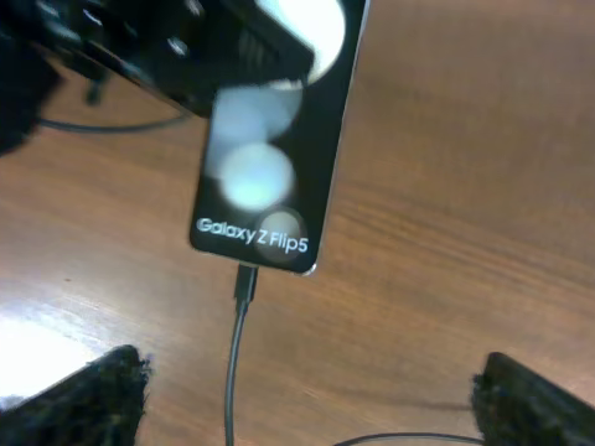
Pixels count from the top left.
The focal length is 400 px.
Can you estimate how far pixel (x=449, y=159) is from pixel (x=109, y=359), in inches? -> Roughly 15.4in.
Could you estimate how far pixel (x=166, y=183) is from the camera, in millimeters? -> Roughly 470mm.
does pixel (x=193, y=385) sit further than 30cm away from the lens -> Yep.
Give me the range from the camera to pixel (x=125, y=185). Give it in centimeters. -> Roughly 48.0cm.
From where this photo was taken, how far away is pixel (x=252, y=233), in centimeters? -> Roughly 20.3cm.
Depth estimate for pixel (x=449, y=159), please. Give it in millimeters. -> Roughly 410mm.
